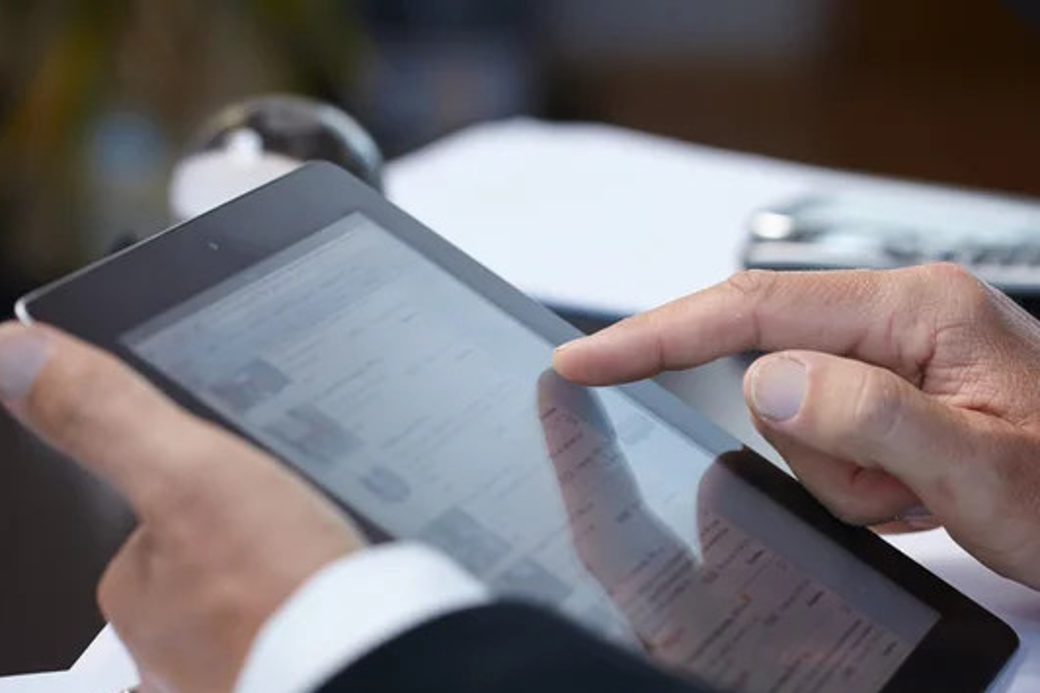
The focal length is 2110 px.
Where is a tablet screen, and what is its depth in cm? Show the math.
Pixel: (533, 473)
Opposite edges: (205, 291), (890, 672)
Size in pixels = √((890 − 205)² + (672 − 291)²) = 784 px
Real size ≈ 17.5 cm
Depth = focal length × real size ÷ size in pixels = 2110 × 17.5 ÷ 784 = 47.1 cm
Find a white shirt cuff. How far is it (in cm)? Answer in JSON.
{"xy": [338, 631], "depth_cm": 39.3}
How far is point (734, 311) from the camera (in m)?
0.520
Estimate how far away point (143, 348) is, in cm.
44.4
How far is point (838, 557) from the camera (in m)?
0.501
